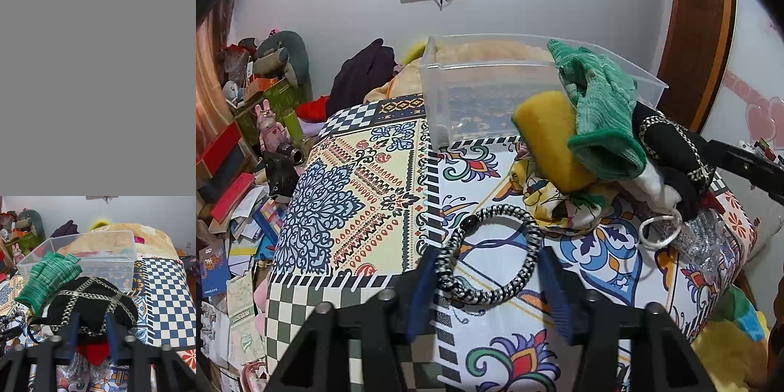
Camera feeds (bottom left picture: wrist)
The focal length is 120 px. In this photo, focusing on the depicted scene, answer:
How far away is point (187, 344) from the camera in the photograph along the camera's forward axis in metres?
0.14

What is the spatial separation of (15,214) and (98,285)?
7.086 ft

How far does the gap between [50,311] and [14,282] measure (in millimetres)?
292

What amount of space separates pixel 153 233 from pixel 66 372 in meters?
0.89

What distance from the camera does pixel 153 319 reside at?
17.9cm

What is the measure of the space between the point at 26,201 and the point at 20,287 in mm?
1909

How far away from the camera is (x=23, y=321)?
0.690ft

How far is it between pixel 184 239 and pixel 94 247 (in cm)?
168.1

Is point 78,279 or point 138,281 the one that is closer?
point 78,279

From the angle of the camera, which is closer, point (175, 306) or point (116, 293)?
point (116, 293)

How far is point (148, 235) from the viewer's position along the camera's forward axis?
0.70 metres

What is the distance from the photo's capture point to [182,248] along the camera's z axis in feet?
4.52

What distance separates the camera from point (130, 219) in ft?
4.28

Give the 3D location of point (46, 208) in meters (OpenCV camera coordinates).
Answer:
(-0.743, -1.233, 1.332)

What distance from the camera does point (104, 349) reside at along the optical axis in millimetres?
126

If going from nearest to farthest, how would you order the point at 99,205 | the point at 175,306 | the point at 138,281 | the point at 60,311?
the point at 60,311
the point at 175,306
the point at 138,281
the point at 99,205

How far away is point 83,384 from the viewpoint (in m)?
0.12

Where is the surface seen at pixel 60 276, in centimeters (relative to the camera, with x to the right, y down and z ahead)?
(-5.3, -2.5, 16.7)

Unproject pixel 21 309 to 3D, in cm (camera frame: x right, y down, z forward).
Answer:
(-17.1, 3.8, 23.5)

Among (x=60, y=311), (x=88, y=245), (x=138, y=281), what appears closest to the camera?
(x=60, y=311)

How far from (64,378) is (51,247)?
1.167 ft

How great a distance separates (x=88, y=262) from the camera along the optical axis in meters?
0.19

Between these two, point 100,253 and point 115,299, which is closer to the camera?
point 115,299
